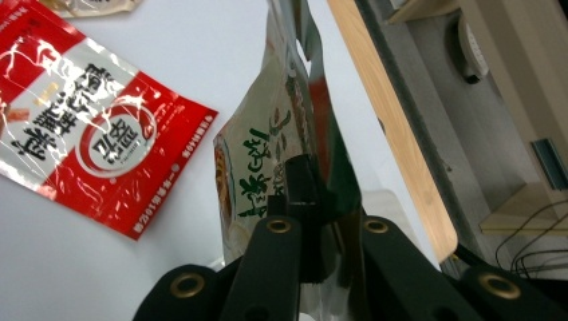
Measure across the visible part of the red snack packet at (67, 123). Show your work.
True span ~ 15.5 cm
Edge pixels: (29, 187), (111, 53)
Span in the image = sqrt((111 - 29)**2 + (187 - 53)**2) = 157 px
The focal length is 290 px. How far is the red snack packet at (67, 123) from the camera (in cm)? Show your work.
Distance from the camera = focal length * true span / span in the image = 290 * 15.5 / 157 = 28.6 cm
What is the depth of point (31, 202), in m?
0.258
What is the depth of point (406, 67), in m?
1.467
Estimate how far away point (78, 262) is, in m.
0.263
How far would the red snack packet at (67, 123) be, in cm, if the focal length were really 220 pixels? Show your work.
Distance from the camera = focal length * true span / span in the image = 220 * 15.5 / 157 = 21.7 cm
